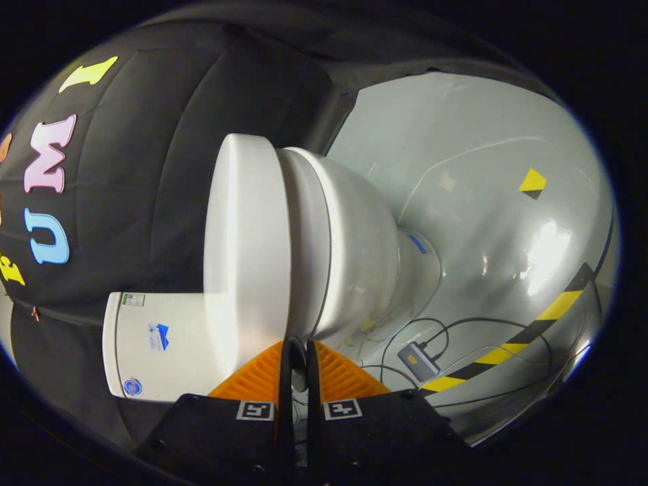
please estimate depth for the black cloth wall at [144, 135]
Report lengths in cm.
about 45 cm

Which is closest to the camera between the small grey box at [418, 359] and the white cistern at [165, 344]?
the white cistern

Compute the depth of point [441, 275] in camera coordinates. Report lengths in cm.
about 41 cm

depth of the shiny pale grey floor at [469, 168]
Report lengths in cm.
about 37 cm

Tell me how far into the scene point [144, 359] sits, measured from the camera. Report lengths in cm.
about 28 cm

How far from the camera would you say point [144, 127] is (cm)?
about 43 cm

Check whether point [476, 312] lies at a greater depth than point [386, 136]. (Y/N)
N

